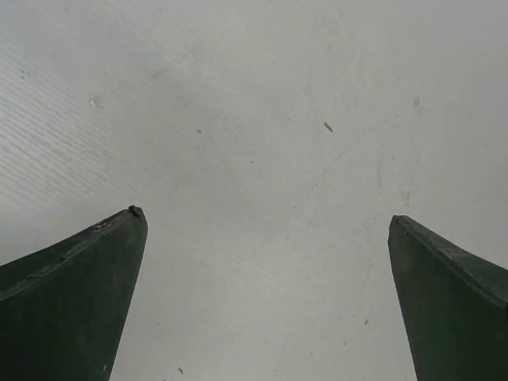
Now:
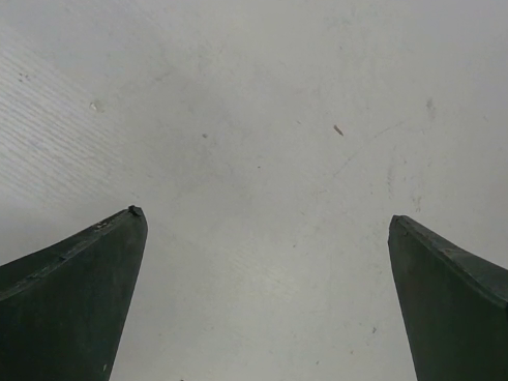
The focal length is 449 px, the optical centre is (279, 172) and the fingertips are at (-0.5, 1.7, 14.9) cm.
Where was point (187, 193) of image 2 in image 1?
[183, 186]
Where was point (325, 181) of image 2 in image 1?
[316, 176]
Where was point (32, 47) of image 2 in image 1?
[33, 45]
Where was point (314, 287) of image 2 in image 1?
[307, 279]
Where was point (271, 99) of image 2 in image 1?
[263, 97]
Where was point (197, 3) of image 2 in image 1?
[190, 4]
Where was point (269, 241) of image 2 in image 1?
[262, 234]
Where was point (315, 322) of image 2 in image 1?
[308, 313]
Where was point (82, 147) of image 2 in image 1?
[81, 141]
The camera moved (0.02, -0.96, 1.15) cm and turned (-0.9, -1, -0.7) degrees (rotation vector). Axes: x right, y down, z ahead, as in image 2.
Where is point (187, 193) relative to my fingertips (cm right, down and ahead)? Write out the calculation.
In image 1: (183, 186)
Lens distortion: small
Without the rotation = (183, 186) rotated by (0.9, 1, 0.7) degrees = (191, 178)
Disparity in y = 178 - 193 = -15 px
Pixels from centre = 178 - 172 = 6 px
Depth = (focal length · move down - pixels from centre · move ahead) / disparity = (449 · (-0.96) - 6 · 1.15) / (-15) = (-431.04 - 6.9) / (-15) = -437.94 / (-15) = 29.2 cm
Right of the camera = (x - centre x) · depth / focal length = (187 - 279) · 29.2 / 449 = -6.0 cm
Down from the camera = (y - centre y) · depth / focal length = (193 - 172) · 29.2 / 449 = 1.4 cm
From the fingertips = (right, down, depth) - fingertips = (-6.0, 1.4, 29.2) - (-0.5, 1.7, 14.9) = (-5.5, -0.3, 14.3) cm
Between the fingers? no
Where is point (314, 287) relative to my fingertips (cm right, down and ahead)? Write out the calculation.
In image 1: (307, 279)
Lens distortion: small
Without the rotation = (307, 279) rotated by (0.9, 1, 0.7) degrees = (313, 272)
Disparity in y = 272 - 287 = -15 px
Pixels from centre = 272 - 172 = 100 px
Depth = (focal length · move down - pixels from centre · move ahead) / disparity = (449 · (-0.96) - 100 · 1.15) / (-15) = (-431.04 - 115) / (-15) = -546.04 / (-15) = 36.4 cm
Right of the camera = (x - centre x) · depth / focal length = (314 - 279) · 36.4 / 449 = 2.8 cm
Down from the camera = (y - centre y) · depth / focal length = (287 - 172) · 36.4 / 449 = 9.3 cm
From the fingertips = (right, down, depth) - fingertips = (2.8, 9.3, 36.4) - (-0.5, 1.7, 14.9) = (3.3, 7.6, 21.5) cm
Between the fingers? no
